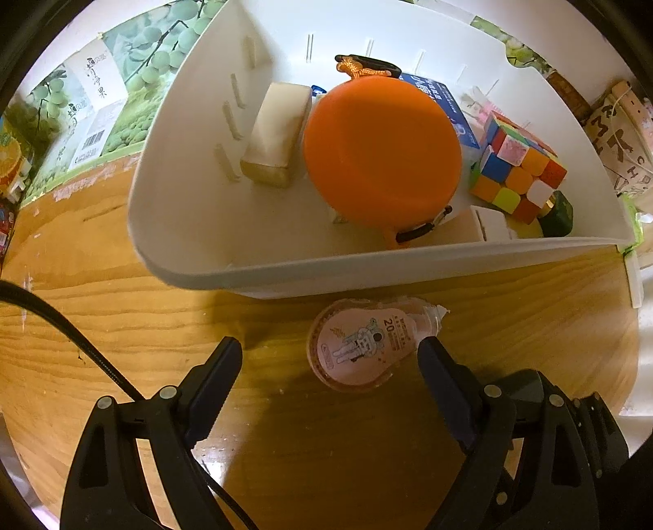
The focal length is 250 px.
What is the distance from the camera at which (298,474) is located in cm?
10.7

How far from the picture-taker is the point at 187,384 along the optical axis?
7.4 centimetres

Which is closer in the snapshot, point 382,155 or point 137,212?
point 137,212

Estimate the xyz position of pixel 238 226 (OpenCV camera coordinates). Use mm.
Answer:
(-49, -26, 132)

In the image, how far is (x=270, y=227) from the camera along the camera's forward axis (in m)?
0.14

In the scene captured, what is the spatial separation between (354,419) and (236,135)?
7.40 inches

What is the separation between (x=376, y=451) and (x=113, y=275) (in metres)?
0.20

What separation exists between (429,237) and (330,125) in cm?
6.9

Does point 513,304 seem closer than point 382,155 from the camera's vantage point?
No

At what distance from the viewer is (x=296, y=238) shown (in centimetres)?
13.5

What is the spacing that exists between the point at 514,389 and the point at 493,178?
129 millimetres

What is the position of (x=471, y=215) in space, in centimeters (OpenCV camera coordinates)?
(5.8, -2.3, 8.8)

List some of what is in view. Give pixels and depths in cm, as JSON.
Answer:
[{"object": "pink correction-tape dispenser", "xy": [359, 347], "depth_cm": 11.2}, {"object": "white bin", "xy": [196, 228], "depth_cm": 8.2}]

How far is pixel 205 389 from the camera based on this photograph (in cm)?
7.4

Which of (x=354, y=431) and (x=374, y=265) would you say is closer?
(x=374, y=265)

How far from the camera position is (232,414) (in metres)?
0.11

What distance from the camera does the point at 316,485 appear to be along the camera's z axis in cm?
10.6

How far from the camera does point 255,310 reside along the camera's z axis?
0.13 meters
